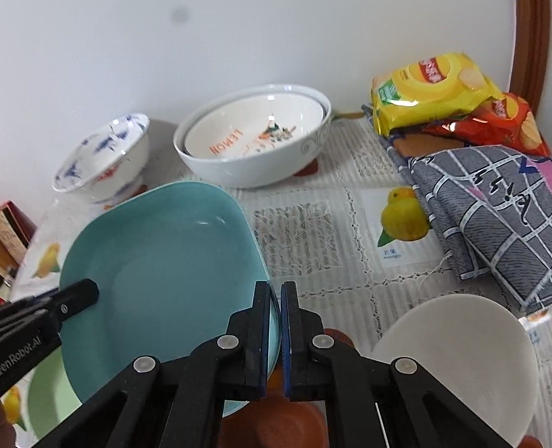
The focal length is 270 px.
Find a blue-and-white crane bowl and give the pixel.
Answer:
(104, 160)

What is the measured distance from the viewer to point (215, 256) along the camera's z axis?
0.538ft

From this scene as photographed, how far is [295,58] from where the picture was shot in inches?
13.51

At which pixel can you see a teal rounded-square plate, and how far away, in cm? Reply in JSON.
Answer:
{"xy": [165, 268], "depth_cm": 16.8}

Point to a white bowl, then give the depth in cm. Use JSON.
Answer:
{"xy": [256, 142], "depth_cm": 35.8}

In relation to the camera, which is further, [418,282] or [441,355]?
[418,282]

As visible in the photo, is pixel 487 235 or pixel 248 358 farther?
pixel 487 235

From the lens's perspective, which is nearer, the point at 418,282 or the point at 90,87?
the point at 418,282

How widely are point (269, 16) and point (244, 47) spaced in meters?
0.06

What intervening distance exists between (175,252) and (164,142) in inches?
13.01

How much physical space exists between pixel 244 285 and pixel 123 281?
9.2 centimetres

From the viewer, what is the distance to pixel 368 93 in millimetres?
380

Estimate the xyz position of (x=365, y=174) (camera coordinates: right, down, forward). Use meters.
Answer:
(0.104, -0.057, 0.298)

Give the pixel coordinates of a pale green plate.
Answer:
[48,398]

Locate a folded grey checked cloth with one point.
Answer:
(507, 216)

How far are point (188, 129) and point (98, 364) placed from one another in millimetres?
298

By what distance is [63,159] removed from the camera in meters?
0.42

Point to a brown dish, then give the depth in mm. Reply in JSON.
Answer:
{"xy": [273, 442], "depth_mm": 133}

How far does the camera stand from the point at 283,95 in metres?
0.35

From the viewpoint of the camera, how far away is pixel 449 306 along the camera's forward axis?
0.432 ft

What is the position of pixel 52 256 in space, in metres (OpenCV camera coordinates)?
(-0.344, 0.052, 0.303)

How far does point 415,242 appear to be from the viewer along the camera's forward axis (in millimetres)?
228

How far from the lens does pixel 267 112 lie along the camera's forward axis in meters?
0.37
